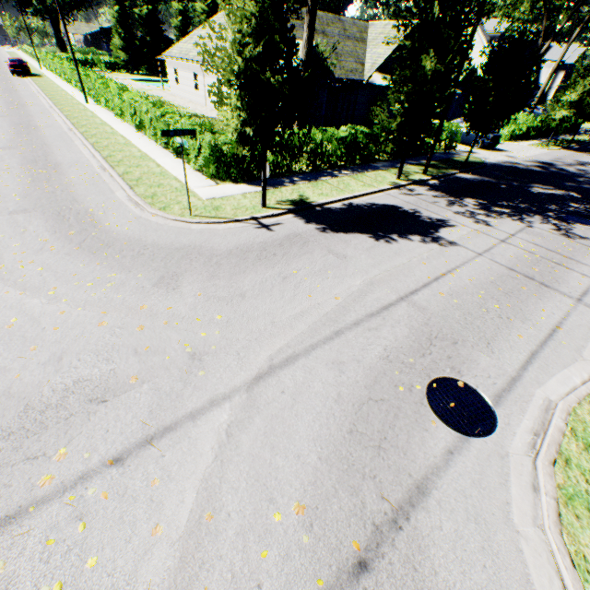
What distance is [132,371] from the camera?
497 cm

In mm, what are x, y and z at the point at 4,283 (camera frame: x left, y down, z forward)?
(6293, -249, 6383)

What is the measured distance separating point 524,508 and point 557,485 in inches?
25.7

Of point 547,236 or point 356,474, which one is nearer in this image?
point 356,474

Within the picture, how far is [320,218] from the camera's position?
10.6 meters

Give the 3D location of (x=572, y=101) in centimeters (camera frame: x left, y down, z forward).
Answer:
(-2358, -1644, 2511)

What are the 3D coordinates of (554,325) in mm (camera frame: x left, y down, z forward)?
(-6079, 723, 6910)

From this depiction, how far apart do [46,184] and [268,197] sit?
26.5 feet

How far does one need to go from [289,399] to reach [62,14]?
3081 centimetres

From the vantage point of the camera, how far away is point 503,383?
18.0ft

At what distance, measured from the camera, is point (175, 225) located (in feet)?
30.0

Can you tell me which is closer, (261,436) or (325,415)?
(261,436)

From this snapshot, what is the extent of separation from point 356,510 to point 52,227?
10164 mm

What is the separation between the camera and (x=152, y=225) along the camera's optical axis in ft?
29.6

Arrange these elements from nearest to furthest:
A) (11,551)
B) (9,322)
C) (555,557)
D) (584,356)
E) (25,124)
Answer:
(11,551), (555,557), (9,322), (584,356), (25,124)

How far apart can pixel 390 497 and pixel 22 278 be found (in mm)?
8338

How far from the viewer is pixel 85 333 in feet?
18.1

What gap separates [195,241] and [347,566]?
7.69 m

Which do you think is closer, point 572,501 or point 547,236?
point 572,501

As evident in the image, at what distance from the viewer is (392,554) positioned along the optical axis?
3383 millimetres

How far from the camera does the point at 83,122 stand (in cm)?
1864

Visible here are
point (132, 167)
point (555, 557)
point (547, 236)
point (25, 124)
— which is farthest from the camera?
point (25, 124)

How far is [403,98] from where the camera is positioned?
1273cm
